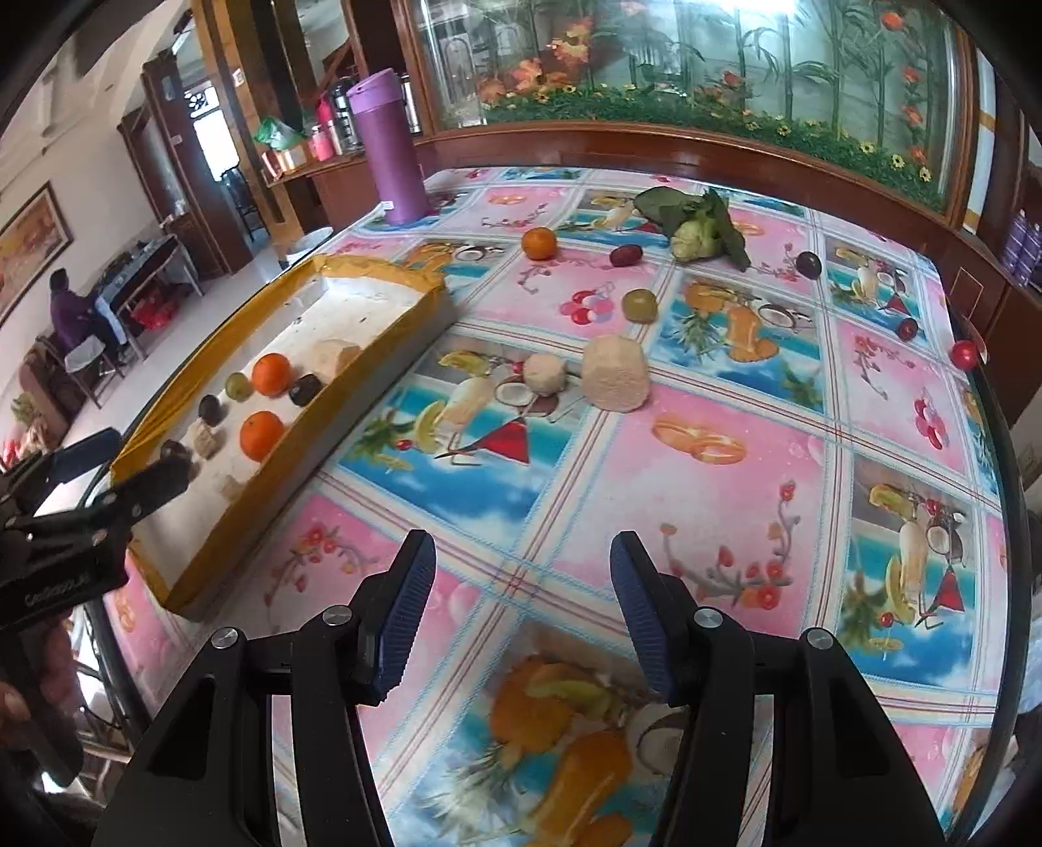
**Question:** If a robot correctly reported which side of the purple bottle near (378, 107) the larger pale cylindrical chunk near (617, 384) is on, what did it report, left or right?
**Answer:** right

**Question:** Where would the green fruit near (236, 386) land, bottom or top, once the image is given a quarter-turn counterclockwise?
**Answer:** bottom

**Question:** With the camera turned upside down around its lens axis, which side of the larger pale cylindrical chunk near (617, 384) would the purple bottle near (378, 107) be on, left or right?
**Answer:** right

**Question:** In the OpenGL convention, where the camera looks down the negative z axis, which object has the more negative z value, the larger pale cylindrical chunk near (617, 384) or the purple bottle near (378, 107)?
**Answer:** the purple bottle

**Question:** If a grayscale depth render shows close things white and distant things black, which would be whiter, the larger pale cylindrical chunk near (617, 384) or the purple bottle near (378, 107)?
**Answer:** the larger pale cylindrical chunk

